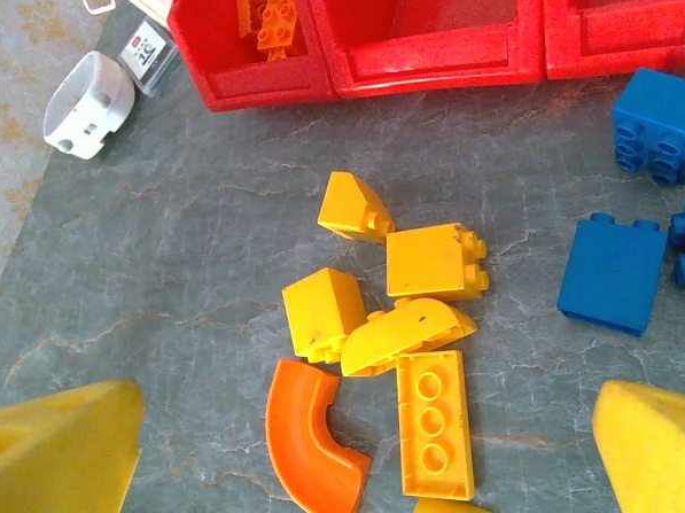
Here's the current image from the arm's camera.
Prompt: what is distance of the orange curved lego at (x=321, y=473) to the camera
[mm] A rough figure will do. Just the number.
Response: 229

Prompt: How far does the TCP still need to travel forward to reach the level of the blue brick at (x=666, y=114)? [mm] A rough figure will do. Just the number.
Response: 98

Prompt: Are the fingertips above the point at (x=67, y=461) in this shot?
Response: yes

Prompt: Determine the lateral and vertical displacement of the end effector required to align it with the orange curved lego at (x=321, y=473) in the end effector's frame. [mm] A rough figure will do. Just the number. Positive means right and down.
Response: [-24, 138]

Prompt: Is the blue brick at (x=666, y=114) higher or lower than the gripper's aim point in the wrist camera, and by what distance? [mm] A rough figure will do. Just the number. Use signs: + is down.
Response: -40

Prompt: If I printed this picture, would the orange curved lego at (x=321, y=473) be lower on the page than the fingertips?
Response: yes

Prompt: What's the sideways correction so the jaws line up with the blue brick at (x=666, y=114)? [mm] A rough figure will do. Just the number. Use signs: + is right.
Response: 109

